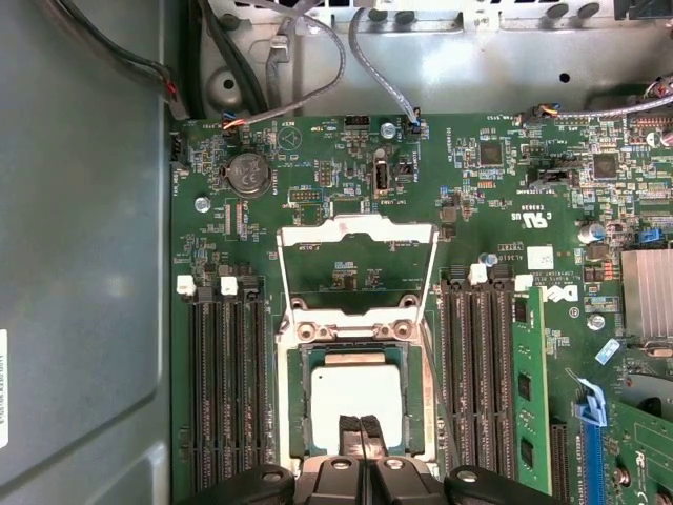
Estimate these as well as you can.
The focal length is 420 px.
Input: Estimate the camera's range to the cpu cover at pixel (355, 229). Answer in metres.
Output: 0.154 metres
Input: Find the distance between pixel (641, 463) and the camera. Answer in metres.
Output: 0.167 metres
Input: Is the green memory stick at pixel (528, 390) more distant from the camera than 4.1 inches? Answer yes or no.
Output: yes
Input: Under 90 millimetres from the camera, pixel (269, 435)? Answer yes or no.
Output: no
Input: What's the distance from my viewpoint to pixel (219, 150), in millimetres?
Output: 211 millimetres
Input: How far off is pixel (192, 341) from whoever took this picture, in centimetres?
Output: 20.0 centimetres
